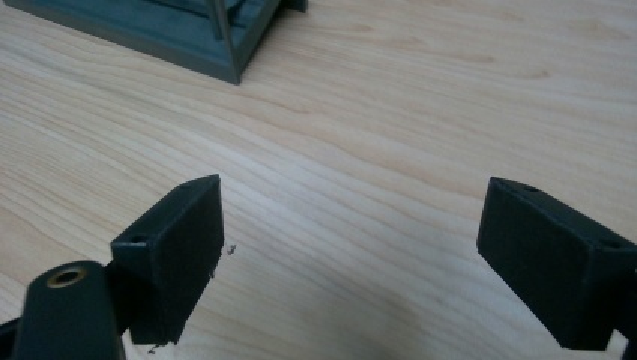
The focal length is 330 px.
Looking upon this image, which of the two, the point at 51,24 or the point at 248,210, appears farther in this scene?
the point at 51,24

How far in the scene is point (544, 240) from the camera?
73 mm

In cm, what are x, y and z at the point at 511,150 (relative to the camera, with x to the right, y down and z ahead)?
(10.1, -1.5, 16.9)

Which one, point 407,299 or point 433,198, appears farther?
point 433,198

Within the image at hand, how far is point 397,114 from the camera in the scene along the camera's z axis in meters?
0.185

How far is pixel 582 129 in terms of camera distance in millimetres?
176

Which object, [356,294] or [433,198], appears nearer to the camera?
[356,294]

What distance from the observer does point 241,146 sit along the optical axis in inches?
6.85

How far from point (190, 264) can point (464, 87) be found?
18.5cm

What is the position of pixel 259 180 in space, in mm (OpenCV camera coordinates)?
(-29, 1, 162)

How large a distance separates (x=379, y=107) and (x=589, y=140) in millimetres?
112

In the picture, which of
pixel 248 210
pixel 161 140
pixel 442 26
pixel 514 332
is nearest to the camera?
pixel 514 332

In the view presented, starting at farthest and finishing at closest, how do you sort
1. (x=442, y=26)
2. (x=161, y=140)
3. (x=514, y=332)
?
(x=442, y=26) > (x=161, y=140) > (x=514, y=332)

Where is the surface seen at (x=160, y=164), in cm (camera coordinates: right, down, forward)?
(-8.2, -0.8, 16.8)

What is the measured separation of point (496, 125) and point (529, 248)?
122 mm

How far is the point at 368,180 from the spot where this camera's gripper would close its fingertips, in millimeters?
51

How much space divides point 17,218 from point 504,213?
20.1cm

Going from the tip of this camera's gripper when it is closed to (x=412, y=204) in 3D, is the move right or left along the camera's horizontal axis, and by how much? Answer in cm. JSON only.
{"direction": "right", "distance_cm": 3.5}

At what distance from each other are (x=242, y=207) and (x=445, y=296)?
0.313 ft

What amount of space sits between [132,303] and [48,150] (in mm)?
160

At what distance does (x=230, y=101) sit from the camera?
19.3 cm

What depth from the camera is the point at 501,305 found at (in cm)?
12.8

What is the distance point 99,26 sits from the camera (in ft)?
0.731

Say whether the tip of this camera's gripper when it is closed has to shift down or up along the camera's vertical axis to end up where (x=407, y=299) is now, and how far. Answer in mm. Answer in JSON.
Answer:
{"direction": "down", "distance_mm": 41}

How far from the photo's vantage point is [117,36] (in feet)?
0.726

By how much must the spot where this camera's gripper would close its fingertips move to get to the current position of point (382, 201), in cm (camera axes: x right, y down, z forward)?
(2.1, 0.4, 4.1)

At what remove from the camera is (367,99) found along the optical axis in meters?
0.192
